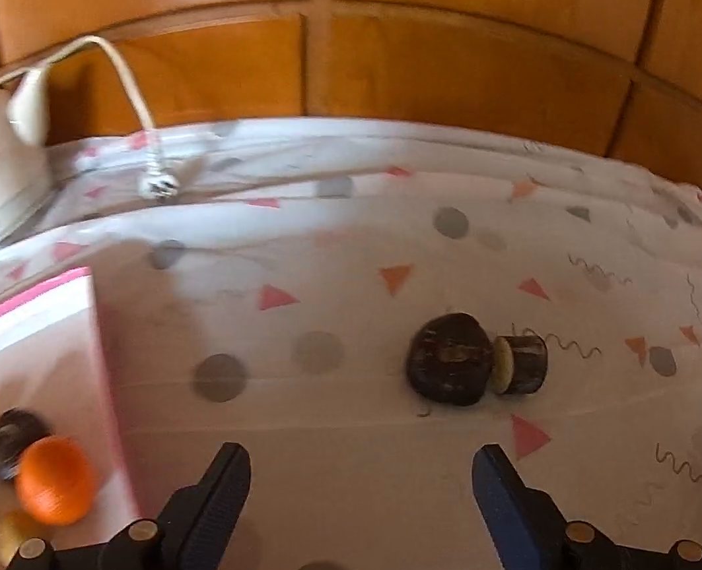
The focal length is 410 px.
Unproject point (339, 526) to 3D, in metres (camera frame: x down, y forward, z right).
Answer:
(0.102, 0.151, -0.005)

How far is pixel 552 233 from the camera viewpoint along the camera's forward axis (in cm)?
32.8

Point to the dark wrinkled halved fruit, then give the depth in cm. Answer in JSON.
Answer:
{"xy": [476, 361], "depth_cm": 19.7}

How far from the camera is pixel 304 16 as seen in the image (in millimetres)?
339

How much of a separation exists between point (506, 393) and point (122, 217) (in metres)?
0.291

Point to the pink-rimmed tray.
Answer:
(0, 311)

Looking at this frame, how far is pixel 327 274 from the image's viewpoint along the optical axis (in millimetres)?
267

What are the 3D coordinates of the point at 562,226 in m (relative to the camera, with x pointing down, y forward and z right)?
(-0.058, 0.331, 0.191)

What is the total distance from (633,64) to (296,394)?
0.528 meters

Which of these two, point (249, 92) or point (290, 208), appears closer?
point (290, 208)

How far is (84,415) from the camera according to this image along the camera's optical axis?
0.175 meters

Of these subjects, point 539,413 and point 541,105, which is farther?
point 541,105

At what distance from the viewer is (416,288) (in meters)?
0.267

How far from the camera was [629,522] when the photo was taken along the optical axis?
14.9 centimetres

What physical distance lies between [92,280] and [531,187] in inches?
14.09

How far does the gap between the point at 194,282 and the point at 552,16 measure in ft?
1.444

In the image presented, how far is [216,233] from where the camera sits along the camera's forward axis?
0.283 meters

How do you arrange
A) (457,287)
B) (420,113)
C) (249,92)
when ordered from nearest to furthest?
(457,287)
(249,92)
(420,113)

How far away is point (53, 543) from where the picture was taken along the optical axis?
0.122 metres
